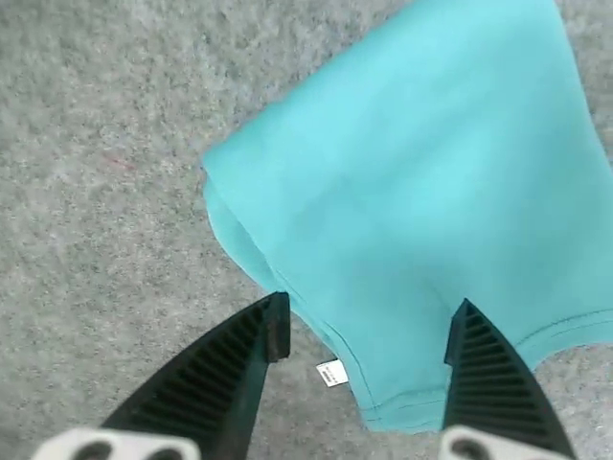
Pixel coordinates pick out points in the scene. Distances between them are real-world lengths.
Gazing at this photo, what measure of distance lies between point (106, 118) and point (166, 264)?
2.70 inches

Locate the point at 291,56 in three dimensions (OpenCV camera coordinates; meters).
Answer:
(-0.009, -0.067, 0.167)

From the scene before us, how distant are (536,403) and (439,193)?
107 millimetres

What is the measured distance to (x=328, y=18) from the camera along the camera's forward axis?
16.3 centimetres

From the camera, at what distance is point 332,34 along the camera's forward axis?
16.5 cm

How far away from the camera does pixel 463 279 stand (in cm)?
19.5

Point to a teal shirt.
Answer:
[431,191]

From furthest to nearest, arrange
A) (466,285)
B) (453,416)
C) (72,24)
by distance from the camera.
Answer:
(466,285)
(72,24)
(453,416)

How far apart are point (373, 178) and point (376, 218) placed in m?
0.017

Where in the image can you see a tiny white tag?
(331, 374)

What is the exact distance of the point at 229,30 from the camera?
16.2 centimetres

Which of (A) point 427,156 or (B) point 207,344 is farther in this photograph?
(A) point 427,156

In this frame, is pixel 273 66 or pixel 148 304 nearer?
pixel 273 66

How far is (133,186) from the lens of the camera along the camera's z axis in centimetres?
18.6

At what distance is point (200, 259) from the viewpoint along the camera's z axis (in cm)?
20.1

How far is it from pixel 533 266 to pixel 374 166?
0.283 feet

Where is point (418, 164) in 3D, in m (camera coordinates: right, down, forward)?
(0.041, -0.026, 0.172)

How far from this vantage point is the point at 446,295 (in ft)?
0.649

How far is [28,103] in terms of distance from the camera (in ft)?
0.555
